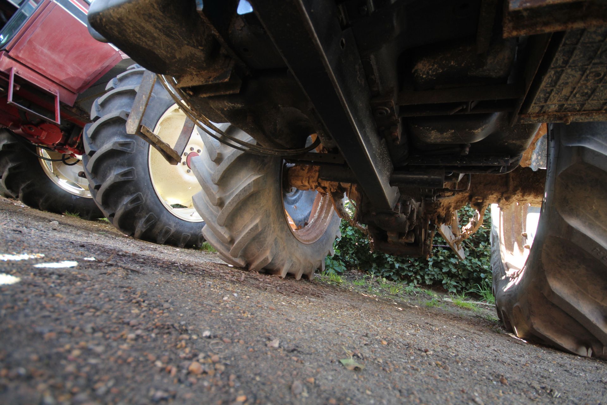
From the camera, how far is the front tractor tire at 141,167?

3.09 m

Measure the straight-line distance from the rusty metal bracket at 147,131 to the front tractor tire at 141,167.

1.44 m

How far is the rusty metal bracket at 147,131 from me, looking through this camera?

1.78 m

Determine whether pixel 368,35 is positioned farther from the camera than pixel 482,197.

nope

Which of these two is further from the camera: pixel 467,120, pixel 427,172?

pixel 427,172

how far between pixel 427,172 and pixel 482,197

0.84 m

How far are pixel 368,35 and pixel 467,120 from each other?

0.55 m

